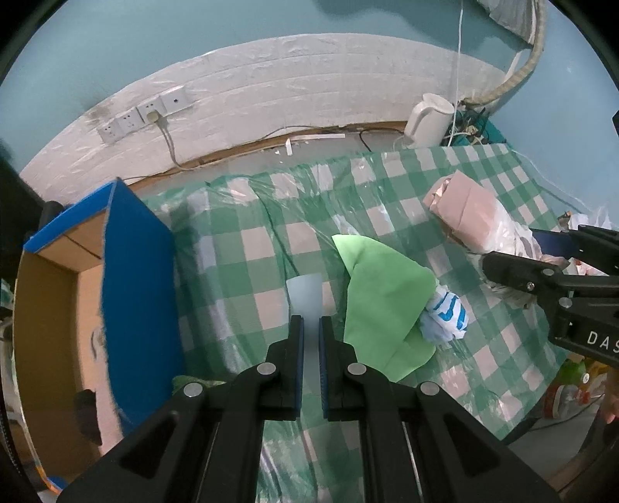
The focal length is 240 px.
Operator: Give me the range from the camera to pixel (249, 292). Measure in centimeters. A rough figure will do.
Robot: About 22 centimeters.
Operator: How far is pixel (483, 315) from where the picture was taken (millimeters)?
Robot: Approximately 227 millimeters.
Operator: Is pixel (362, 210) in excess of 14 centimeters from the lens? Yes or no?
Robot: yes
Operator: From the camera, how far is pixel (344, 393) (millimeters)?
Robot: That's 71 millimeters.
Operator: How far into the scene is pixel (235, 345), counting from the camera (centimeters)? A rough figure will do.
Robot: It's 19 centimeters away.
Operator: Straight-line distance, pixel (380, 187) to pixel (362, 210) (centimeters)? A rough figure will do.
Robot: They're about 4 centimeters apart.
